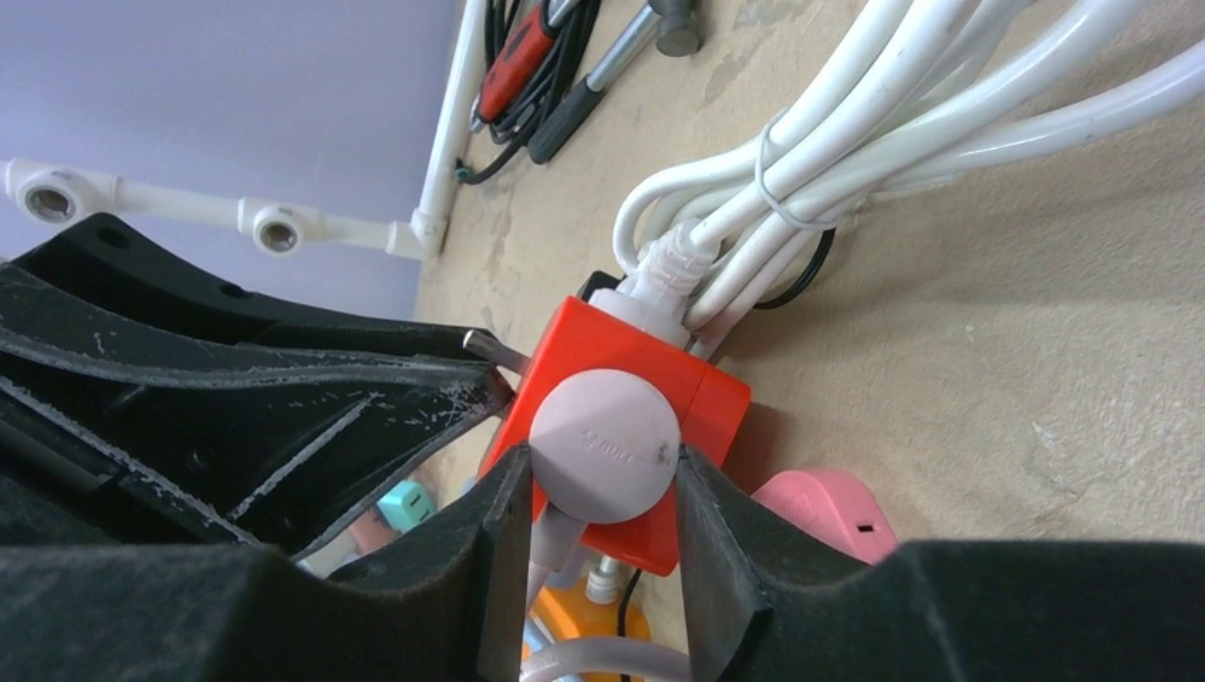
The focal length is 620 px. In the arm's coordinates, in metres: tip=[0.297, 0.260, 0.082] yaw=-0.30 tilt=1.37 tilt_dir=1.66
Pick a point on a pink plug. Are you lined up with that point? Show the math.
Pink plug: at (817, 498)
Going straight down, the gripper lands at: (606, 459)
Offset right in the picture ~ 0.014 m
Offset up in the picture ~ -0.008 m
Picture right, in the arm's axes = (cos(yaw), sin(yaw)) = (cos(-0.30), sin(-0.30)) = (0.955, -0.296)
Picture up, in the arm's axes = (-sin(yaw), cos(yaw)) = (0.296, 0.955)
Move = offset right * picture right + offset up * picture up = 0.014 * (0.955, -0.296) + (-0.008) * (0.296, 0.955) = (0.011, -0.012) m
Target = tip + move = (0.297, 0.260) + (0.011, -0.012) = (0.308, 0.248) m
Distance to move = sqrt(0.011**2 + (-0.012)**2) = 0.016 m
Lined up (within 0.02 m)? 0.016 < 0.02, so yes
